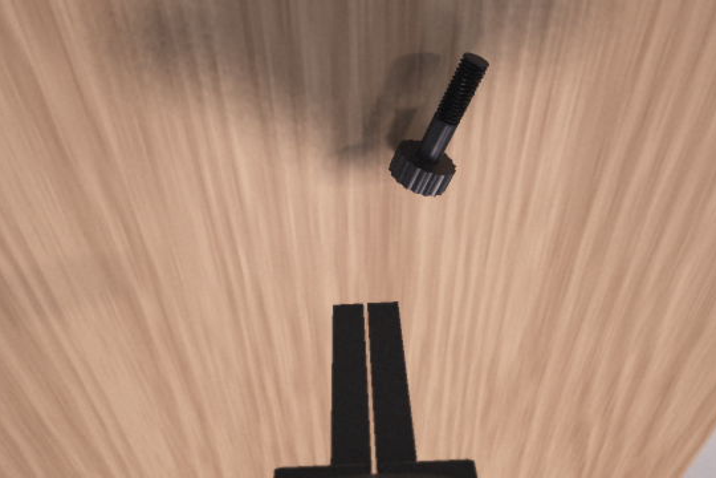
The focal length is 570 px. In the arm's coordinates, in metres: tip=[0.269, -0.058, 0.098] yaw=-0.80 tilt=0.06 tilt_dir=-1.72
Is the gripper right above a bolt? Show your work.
Bolt: pixel (427, 157)
Where the gripper would land: (354, 211)
Error right in the picture ≈ 0.023 m
Error up in the picture ≈ 0.028 m
Picture right, in the arm's axes = (cos(yaw), sin(yaw)) = (cos(-0.80), sin(-0.80)) = (0.697, -0.717)
Picture up, in the arm's axes = (-sin(yaw), cos(yaw)) = (0.717, 0.697)
Move = error right × picture right + error up × picture up = 0.023 × (0.697, -0.717) + 0.028 × (0.717, 0.697) = (0.036, 0.003) m
Target = tip + move = (0.269, -0.058) + (0.036, 0.003) = (0.305, -0.055) m
Length of the move = √(0.036² + 0.003²) = 0.036 m
Lined up (within 0.02 m)? 0.036 ≥ 0.02, so no
